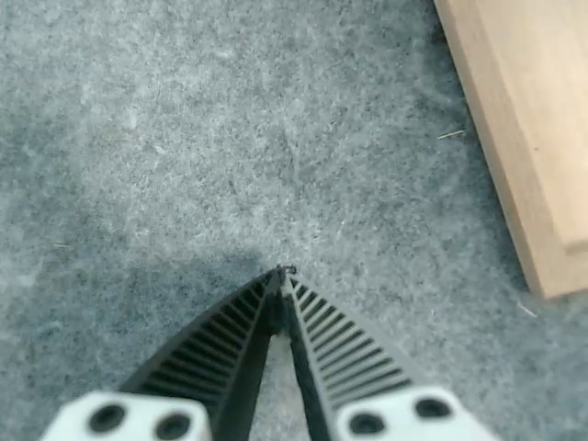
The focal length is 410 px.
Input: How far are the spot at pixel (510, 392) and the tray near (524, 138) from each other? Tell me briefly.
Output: Straight line: 3 in.
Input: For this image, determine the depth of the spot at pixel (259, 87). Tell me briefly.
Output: Approximately 6 in.
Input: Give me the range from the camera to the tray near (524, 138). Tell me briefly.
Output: 5 in from the camera.
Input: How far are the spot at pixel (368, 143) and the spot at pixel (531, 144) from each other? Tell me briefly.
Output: It's about 2 in.
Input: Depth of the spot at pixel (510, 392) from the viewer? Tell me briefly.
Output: Maybe 5 in.
